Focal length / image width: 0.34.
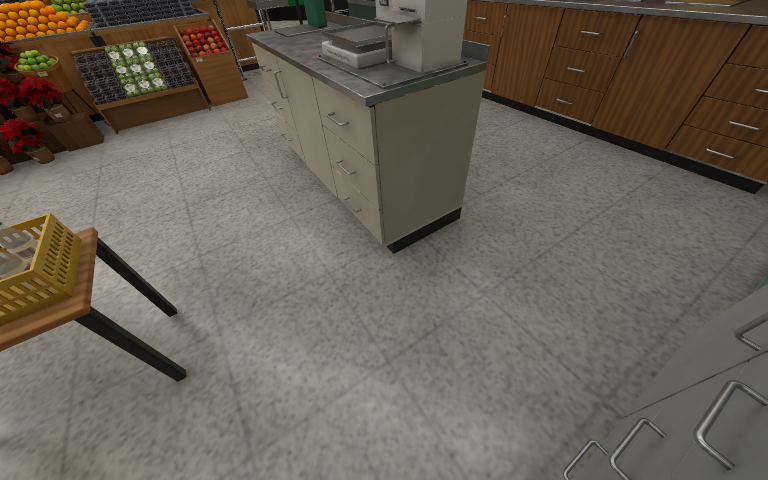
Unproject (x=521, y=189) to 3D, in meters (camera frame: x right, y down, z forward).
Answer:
(0.990, -0.364, 2.046)

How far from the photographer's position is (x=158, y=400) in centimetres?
118.8

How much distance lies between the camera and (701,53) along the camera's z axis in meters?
1.755

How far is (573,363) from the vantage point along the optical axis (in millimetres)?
1197

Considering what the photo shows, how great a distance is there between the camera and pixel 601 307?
136.8 centimetres

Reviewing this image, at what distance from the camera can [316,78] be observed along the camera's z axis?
1.294m

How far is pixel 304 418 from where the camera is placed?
111.1 centimetres

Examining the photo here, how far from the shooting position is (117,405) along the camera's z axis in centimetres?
118.3

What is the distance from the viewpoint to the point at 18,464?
1.059 m

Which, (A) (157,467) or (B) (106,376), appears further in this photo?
(B) (106,376)

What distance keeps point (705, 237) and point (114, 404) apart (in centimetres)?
309.1

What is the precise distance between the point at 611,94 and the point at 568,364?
218.9cm

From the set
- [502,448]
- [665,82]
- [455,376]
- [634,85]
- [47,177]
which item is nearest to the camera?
[502,448]

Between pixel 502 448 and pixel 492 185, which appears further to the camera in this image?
pixel 492 185

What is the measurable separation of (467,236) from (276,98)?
1.730 metres

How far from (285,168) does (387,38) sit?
5.147 feet

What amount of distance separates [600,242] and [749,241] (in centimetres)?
79.6

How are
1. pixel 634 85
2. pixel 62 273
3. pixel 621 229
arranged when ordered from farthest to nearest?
pixel 634 85, pixel 621 229, pixel 62 273

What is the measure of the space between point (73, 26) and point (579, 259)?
522.0cm

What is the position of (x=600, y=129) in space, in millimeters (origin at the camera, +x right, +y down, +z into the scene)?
(1814, -926, 2380)

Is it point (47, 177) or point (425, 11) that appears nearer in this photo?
point (425, 11)

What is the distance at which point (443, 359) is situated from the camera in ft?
4.065

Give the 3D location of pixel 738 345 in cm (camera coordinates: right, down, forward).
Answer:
(87.4, 26.0, 70.1)
